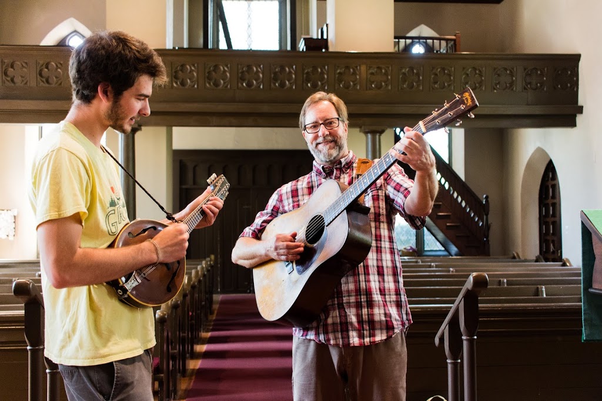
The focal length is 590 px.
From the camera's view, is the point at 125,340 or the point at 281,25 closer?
the point at 125,340

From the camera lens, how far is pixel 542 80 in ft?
31.3

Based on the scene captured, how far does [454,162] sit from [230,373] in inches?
378

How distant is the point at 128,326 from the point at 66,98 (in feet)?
27.3

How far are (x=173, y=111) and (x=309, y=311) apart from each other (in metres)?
7.57

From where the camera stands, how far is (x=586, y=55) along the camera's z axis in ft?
30.2

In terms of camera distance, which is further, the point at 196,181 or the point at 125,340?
the point at 196,181

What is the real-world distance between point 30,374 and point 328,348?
4.00 ft

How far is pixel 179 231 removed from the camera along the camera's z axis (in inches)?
64.0

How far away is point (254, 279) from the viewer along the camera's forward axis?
8.15ft

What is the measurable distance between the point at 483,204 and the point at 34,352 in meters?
10.8

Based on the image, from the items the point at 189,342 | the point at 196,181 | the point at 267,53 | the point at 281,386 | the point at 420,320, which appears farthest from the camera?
the point at 196,181

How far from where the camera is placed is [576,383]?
4180 millimetres

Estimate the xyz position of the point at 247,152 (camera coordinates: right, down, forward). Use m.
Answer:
(-1.17, -1.05, 12.84)

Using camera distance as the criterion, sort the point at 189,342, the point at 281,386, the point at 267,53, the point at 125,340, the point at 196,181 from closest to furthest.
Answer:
1. the point at 125,340
2. the point at 281,386
3. the point at 189,342
4. the point at 267,53
5. the point at 196,181

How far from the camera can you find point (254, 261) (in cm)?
242

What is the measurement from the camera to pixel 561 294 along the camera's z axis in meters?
5.71

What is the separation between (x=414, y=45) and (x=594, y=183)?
19.7 feet

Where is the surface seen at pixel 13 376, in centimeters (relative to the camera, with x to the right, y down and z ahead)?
(-197, 120, 401)

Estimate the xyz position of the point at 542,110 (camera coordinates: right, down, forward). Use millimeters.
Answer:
(3896, -1453, 9422)

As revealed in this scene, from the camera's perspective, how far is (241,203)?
12844 mm

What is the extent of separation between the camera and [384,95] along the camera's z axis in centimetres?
943

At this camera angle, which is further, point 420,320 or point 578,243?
point 578,243
